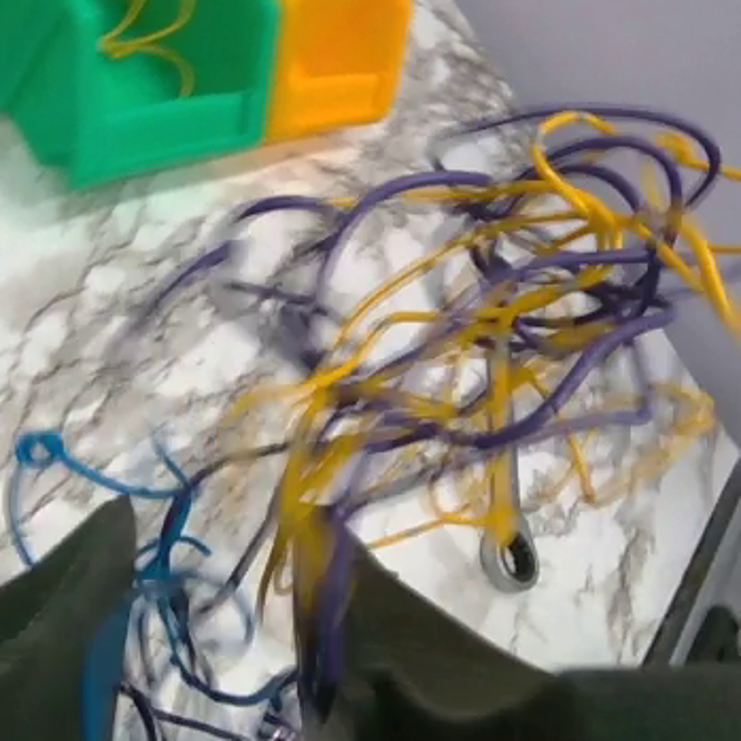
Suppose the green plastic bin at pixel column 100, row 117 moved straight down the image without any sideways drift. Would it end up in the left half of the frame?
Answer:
Yes
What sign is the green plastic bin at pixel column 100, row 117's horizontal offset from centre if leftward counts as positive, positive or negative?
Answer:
Positive
